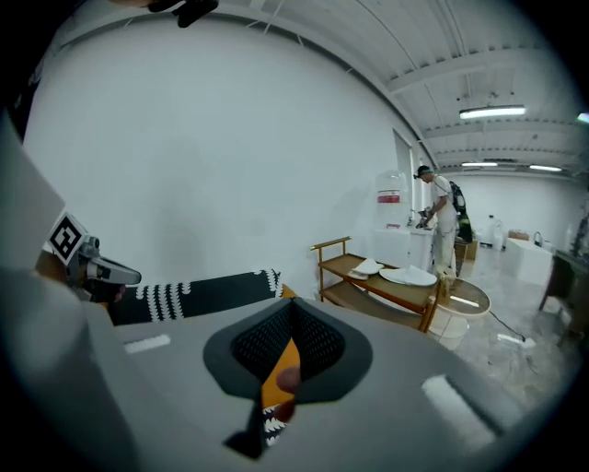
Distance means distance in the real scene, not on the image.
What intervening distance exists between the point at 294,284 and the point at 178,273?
70.8 cm

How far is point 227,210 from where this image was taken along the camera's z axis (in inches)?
26.48

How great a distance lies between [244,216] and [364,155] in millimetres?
1257

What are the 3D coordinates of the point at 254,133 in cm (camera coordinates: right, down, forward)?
(-23.8, -56.3, 68.6)

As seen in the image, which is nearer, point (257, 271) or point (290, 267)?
point (257, 271)

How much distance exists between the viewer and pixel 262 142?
717 millimetres

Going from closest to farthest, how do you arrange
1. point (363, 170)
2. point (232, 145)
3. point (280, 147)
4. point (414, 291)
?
point (414, 291) < point (232, 145) < point (280, 147) < point (363, 170)

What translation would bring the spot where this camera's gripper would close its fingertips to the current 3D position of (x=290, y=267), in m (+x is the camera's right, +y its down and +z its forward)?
(-0.030, 0.186, 0.787)

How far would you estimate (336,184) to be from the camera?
102.4cm

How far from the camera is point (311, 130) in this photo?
870 millimetres

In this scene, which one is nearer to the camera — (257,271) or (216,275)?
(216,275)

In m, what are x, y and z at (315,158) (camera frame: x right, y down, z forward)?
(0.134, -0.512, 0.905)

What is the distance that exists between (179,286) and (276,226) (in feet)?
2.023

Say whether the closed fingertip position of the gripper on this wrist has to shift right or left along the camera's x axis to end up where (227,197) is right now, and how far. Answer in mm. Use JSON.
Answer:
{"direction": "left", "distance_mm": 344}

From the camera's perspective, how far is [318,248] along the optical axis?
0.890 m

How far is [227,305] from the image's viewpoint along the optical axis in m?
0.621

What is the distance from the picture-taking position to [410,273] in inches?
20.92

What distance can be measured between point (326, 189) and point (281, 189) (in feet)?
1.166

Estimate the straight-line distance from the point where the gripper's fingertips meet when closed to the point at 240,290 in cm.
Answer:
68.6

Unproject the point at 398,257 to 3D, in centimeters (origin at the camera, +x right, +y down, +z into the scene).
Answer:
(78.9, 20.4, 92.7)

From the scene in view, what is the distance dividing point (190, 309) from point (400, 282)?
1.005m

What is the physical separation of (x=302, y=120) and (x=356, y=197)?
76.5 centimetres

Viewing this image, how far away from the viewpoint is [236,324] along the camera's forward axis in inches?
2.55

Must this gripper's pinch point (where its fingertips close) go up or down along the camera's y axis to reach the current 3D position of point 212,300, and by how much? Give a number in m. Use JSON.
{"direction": "down", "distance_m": 0.295}

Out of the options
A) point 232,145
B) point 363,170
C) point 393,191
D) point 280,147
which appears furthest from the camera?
point 363,170

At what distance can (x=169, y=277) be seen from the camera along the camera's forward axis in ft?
1.782
